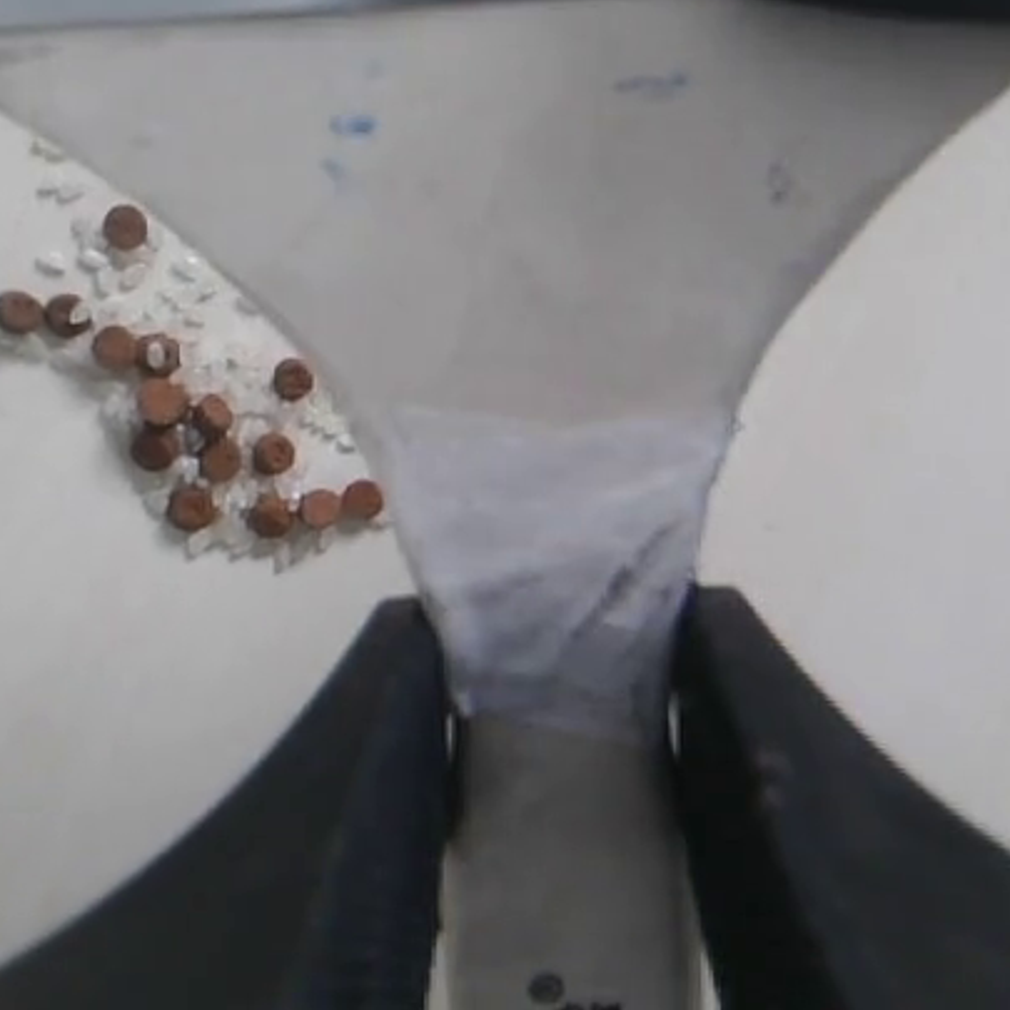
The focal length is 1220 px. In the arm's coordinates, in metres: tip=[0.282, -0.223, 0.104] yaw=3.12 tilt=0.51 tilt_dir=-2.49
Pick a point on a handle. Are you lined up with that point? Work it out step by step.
Handle: at (564, 869)
Going straight down, the gripper lands at: (558, 684)
Gap right in the picture ~ -0.007 m
Gap up in the picture ~ -0.010 m
Picture right, in the arm's axes = (cos(yaw), sin(yaw)) = (cos(3.12), sin(3.12)) = (-1.000, 0.022)
Picture up, in the arm's axes = (-sin(yaw), cos(yaw)) = (-0.022, -1.000)
Move = gap right * picture right + gap up * picture up = -0.007 * (-1.000, 0.022) + (-0.010) * (-0.022, -1.000) = (0.007, 0.010) m
Target = tip + move = (0.282, -0.223) + (0.007, 0.010) = (0.289, -0.213) m
Length of the move = sqrt(0.007**2 + 0.010**2) = 0.012 m
Lined up (within 0.02 m)? 0.012 < 0.02, so yes
